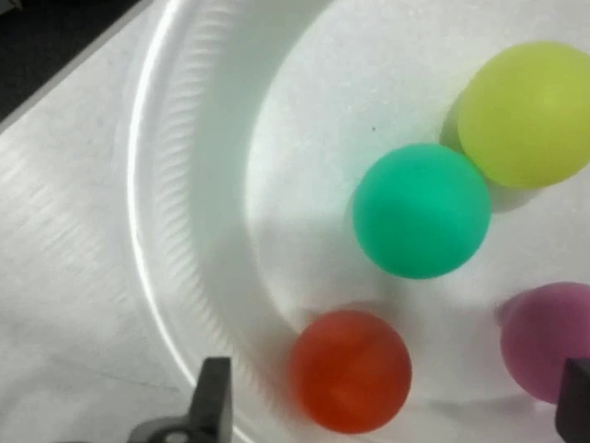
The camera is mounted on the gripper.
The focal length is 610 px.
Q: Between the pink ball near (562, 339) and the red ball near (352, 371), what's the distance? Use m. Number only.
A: 0.063
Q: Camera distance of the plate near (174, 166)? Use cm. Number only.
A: 17.8
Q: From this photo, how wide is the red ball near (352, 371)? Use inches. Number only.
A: 1.6
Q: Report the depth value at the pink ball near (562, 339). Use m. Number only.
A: 0.180
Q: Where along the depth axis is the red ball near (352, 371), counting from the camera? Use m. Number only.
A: 0.188
